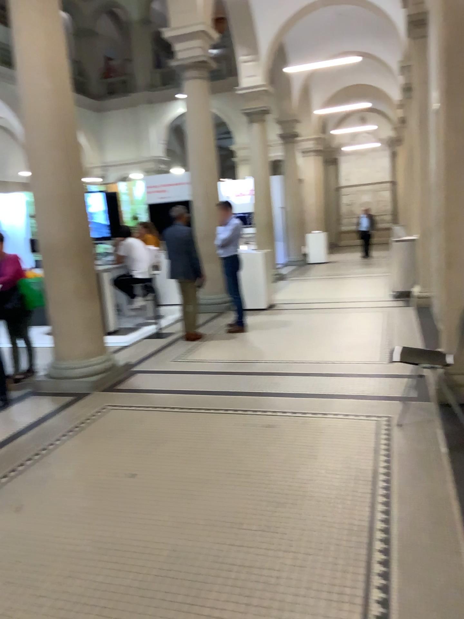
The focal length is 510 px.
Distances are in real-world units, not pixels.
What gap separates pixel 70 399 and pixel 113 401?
17.9 inches

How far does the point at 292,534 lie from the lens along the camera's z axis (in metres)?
2.45

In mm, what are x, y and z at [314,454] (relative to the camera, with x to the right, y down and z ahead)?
(519, 938, 3270)

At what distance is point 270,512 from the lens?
8.69ft

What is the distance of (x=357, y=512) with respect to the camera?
8.49ft

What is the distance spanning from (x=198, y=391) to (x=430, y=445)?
214 cm

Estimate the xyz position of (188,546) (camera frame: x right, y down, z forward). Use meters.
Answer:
(-0.21, 1.13, 2.43)

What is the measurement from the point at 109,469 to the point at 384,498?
170cm

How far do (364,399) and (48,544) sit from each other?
2.63 metres

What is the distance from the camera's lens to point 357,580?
213 centimetres

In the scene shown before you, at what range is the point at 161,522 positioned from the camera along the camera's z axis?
2.65m

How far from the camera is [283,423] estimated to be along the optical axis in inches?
151

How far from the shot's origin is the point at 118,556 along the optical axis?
7.91 ft

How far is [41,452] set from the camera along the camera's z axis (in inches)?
142

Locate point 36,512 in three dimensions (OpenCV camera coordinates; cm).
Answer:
(-109, 114, 285)

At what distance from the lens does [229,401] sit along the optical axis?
4406 millimetres

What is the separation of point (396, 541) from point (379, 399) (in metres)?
1.91
